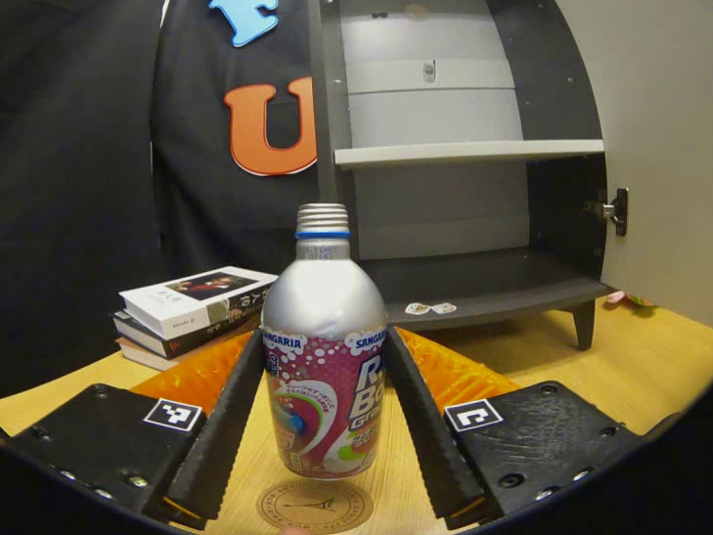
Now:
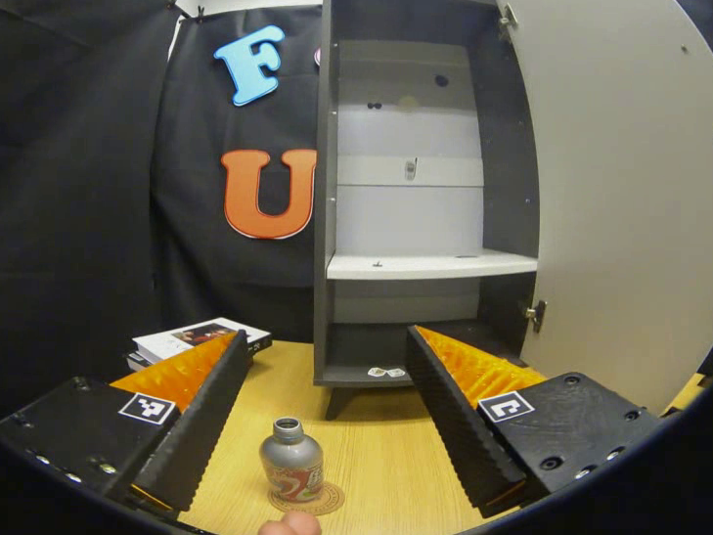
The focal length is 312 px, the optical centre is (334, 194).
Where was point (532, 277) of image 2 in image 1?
[600, 160]
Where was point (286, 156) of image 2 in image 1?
[292, 85]
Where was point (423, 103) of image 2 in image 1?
[433, 10]
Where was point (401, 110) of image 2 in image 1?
[409, 17]
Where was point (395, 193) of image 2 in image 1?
[415, 96]
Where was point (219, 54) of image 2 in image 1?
[214, 3]
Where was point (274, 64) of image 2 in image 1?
[271, 3]
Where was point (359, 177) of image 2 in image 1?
[371, 84]
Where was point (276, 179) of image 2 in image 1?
[284, 110]
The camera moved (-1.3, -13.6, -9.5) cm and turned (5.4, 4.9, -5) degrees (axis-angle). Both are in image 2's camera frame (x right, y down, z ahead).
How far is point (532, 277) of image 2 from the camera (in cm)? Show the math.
Match in image 1: (600, 160)
Lens distortion: too large to triangulate
Depth ≈ 41.9 cm
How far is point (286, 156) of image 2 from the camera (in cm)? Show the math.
Match in image 1: (292, 85)
Lens distortion: too large to triangulate
Depth ≈ 88.8 cm
